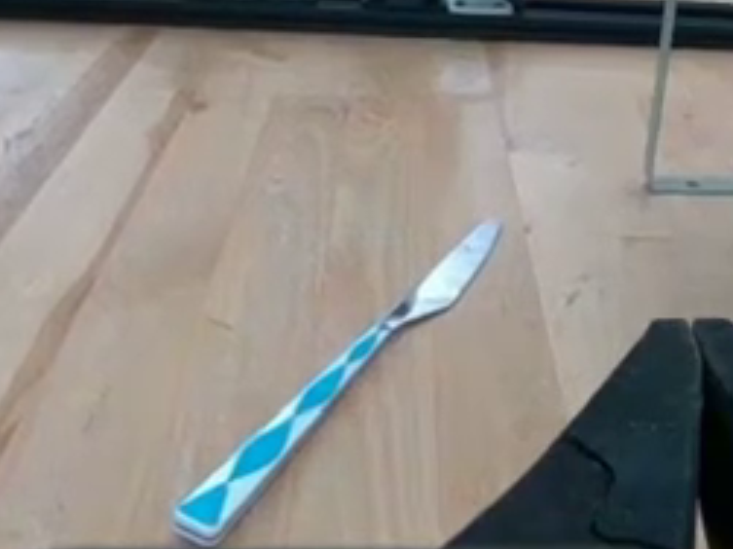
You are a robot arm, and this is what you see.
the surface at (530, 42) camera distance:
73.0 cm
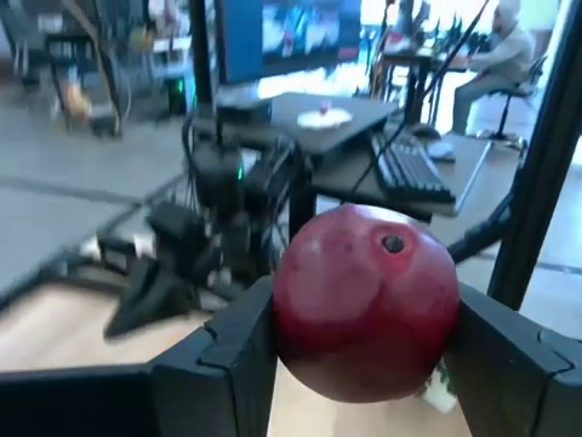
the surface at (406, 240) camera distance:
8.3 cm
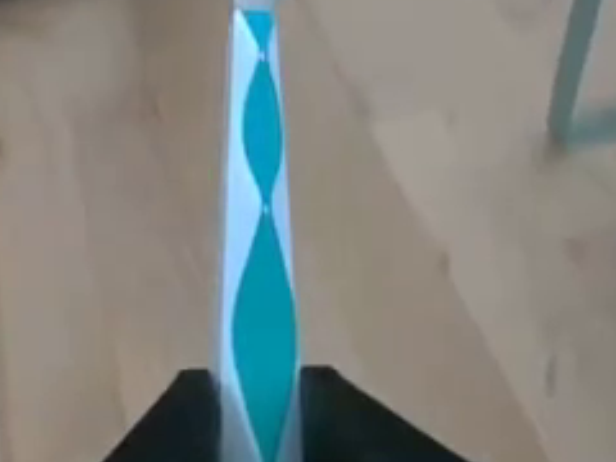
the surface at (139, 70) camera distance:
45.8 cm
